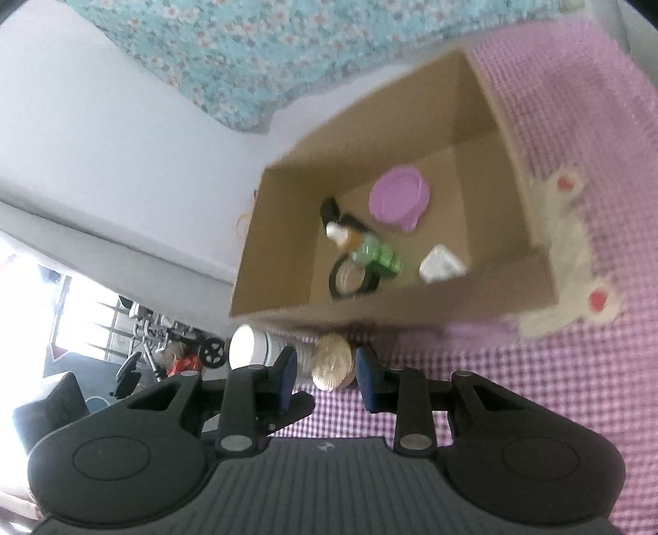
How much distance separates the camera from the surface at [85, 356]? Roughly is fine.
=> I'd estimate 150 centimeters.
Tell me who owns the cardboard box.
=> Can't tell from the photo.
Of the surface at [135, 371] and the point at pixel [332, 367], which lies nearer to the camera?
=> The point at pixel [332, 367] is nearer the lens.
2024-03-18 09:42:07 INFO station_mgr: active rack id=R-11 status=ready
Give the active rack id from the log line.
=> The active rack id is R-11.
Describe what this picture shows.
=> A black two-jawed gripper is close to a jar with a gold-coloured lid on a pink checked cloth, next to an open cardboard box holding a few small items.
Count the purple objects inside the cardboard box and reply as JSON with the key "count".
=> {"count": 1}
